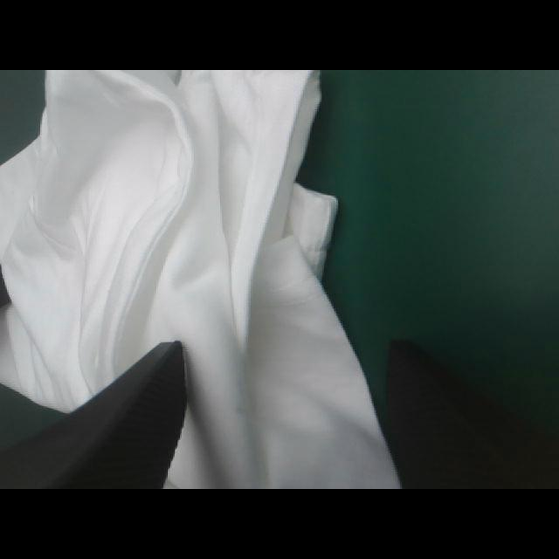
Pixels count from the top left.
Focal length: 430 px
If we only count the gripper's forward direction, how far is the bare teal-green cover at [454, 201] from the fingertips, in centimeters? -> Approximately 1.3 centimetres.
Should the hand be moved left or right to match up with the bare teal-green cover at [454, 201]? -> Right.
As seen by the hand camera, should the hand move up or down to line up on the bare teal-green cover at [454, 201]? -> Up.
